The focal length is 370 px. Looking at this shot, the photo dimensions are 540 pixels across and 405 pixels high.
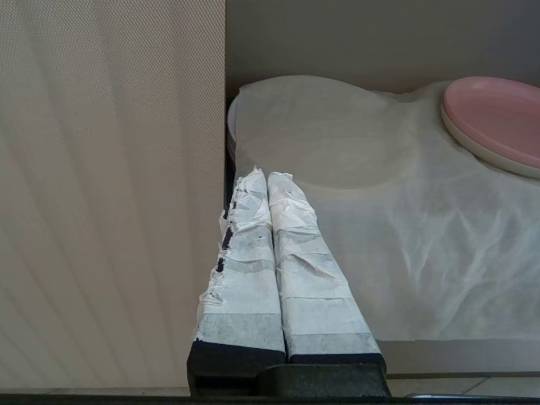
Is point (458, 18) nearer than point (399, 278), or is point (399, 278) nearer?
point (399, 278)

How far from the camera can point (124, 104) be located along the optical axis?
0.812ft

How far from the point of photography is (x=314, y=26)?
0.582m

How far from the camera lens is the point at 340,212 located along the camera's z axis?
0.393 m

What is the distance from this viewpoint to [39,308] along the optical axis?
0.405m

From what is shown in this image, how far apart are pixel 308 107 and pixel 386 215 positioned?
0.662ft

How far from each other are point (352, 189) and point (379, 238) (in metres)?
0.061

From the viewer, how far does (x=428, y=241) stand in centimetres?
41.8

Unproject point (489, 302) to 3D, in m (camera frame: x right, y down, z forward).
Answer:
(0.279, 0.129, 0.490)

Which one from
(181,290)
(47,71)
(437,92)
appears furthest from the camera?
(437,92)

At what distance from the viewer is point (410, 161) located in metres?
0.450

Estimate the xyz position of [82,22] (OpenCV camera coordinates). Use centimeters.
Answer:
(-11.2, -10.8, 21.0)

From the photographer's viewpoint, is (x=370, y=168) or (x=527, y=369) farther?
(x=527, y=369)

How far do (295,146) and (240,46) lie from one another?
24.1 cm

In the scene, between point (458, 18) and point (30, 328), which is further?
point (458, 18)

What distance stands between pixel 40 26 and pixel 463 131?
455mm

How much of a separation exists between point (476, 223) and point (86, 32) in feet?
1.367

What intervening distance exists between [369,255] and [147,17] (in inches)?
12.56

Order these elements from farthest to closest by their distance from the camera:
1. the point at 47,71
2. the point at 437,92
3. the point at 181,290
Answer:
the point at 437,92 > the point at 181,290 > the point at 47,71

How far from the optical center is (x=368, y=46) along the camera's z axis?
61.2 centimetres

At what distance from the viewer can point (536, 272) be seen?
469mm

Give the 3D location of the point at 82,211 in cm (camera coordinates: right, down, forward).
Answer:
(-16.6, 0.8, 30.8)

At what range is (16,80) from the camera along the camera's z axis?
22.7 cm
